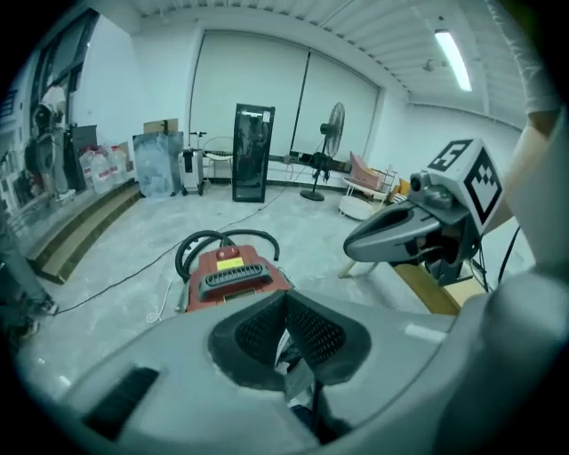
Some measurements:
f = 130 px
(1) What's the as-the-crow-flies distance from the red vacuum cleaner near (x=233, y=271) to the black-framed cabinet near (x=252, y=153) (cm)? Spell it out.
Solution: one hundred forty centimetres
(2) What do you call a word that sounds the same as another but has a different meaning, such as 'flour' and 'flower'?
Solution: A homophone
(3) Compared with the point at (x=301, y=270), is the red vacuum cleaner near (x=233, y=271) farther from the camera?
Solution: no
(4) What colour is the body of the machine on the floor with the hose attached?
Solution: The body of the machine is red.
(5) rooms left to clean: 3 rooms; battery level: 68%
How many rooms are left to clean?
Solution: There are 3 rooms left to clean.
(6) Could you estimate how far the standing fan near (x=329, y=142) is from the camera (cm)? Spell it out.
Solution: one hundred eighty-one centimetres
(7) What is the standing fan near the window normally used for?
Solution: It is used to move air around and cool a room.
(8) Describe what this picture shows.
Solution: It shows a wide-angle view of a white room with a red vacuum cleaner on the floor, a tall black-framed cabinet and a standing fan by the covered windows, and grey gripper parts in the foreground.
